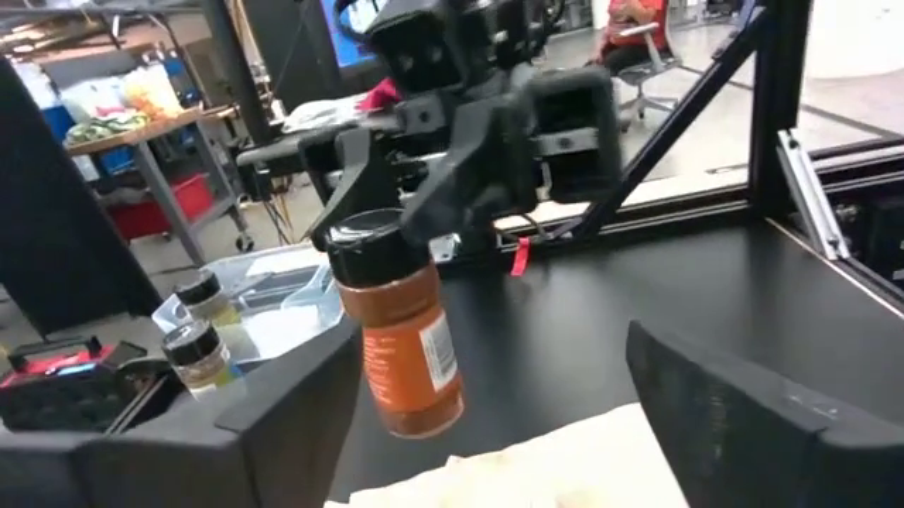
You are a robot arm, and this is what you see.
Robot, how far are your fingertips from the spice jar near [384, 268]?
Around 9.2 cm
